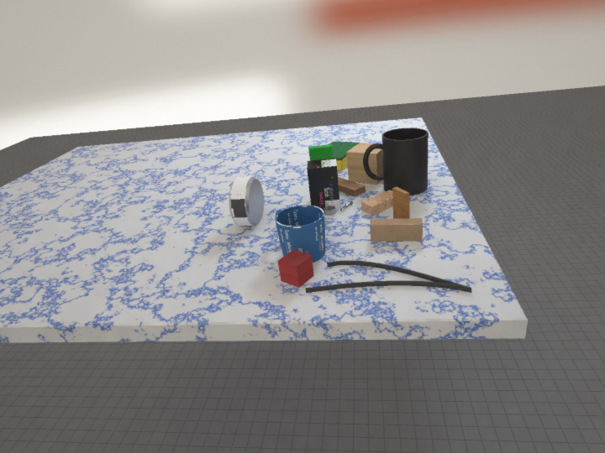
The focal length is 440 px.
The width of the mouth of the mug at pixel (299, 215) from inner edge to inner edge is 7 centimetres.
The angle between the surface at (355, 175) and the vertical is 0 deg.
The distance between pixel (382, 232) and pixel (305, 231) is 13 centimetres.
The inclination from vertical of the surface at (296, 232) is 2 deg.
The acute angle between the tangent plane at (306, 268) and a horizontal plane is 90 deg.
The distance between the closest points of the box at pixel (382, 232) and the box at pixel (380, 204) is 7 centimetres.
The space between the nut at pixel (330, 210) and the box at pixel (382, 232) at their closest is 10 centimetres.
